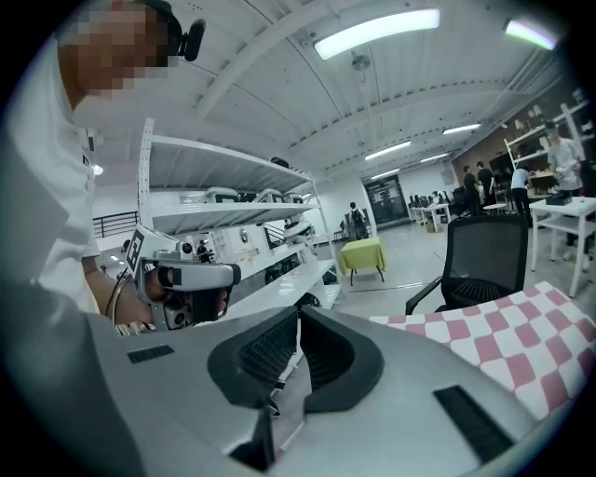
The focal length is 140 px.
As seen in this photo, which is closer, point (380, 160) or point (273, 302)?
point (273, 302)

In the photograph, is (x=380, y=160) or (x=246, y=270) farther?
(x=380, y=160)

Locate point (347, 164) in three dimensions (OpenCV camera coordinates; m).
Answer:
(1.554, -2.309, 4.013)

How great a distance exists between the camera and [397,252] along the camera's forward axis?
9.738 feet

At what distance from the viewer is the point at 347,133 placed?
8.393 ft

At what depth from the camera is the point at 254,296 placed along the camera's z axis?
1.39 m

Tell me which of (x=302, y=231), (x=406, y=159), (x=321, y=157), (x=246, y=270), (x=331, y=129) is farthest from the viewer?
(x=406, y=159)

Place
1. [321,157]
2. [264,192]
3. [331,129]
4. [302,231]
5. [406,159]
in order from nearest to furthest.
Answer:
1. [264,192]
2. [302,231]
3. [331,129]
4. [321,157]
5. [406,159]

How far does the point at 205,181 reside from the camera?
112.3 cm

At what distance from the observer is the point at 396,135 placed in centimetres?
279.9

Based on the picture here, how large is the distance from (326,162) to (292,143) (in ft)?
5.36

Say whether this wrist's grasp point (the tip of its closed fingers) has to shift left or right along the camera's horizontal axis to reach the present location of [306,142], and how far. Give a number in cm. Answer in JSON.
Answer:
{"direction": "right", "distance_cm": 17.6}

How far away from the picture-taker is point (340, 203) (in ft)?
16.69

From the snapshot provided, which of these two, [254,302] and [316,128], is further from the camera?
[316,128]

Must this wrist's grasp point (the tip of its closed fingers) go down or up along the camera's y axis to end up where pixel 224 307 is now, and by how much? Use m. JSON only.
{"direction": "down", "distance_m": 0.059}

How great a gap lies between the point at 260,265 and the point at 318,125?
2.63 metres

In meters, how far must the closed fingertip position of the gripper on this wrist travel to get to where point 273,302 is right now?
1.20

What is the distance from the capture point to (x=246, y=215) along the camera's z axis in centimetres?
128.1

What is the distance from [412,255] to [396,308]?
5.845 ft

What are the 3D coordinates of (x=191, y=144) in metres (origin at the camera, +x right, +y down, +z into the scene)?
(-0.650, -0.565, 0.641)

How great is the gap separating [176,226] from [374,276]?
2.82 m

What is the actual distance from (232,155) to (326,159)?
3.46 m

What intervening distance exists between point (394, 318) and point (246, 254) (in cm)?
442.2

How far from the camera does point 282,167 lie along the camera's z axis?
1421 millimetres

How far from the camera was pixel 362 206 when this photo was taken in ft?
15.73

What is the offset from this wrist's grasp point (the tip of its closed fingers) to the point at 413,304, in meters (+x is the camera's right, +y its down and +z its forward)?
(0.597, 0.287, 0.455)

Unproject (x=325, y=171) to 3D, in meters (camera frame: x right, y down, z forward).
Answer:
(0.899, -2.190, 4.390)
